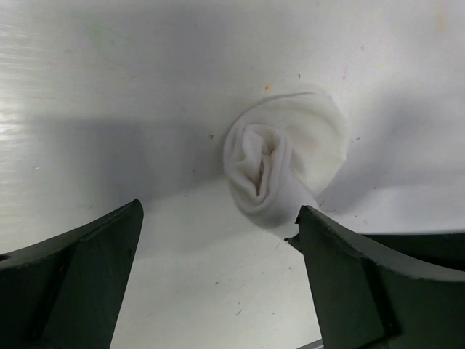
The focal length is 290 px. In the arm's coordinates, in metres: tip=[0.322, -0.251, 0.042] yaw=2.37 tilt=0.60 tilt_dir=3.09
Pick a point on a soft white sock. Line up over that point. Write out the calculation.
Soft white sock: pixel (285, 153)
Going straight down, the gripper lands at: (197, 182)
Gap right in the picture ≈ 0.046 m
Gap up in the picture ≈ 0.021 m
Picture right, in the arm's axes = (cos(yaw), sin(yaw)) = (cos(2.37), sin(2.37)) = (-0.717, 0.697)
Picture up, in the arm's axes = (-sin(yaw), cos(yaw)) = (-0.697, -0.717)
Move = gap right * picture right + gap up * picture up = 0.046 * (-0.717, 0.697) + 0.021 * (-0.697, -0.717) = (-0.048, 0.017) m
Goal = tip + move = (0.322, -0.251) + (-0.048, 0.017) = (0.274, -0.234) m
Length of the move = sqrt((-0.048)^2 + 0.017^2) = 0.051 m
Lined up before the move (within 0.02 m)? 0.051 >= 0.02, so no
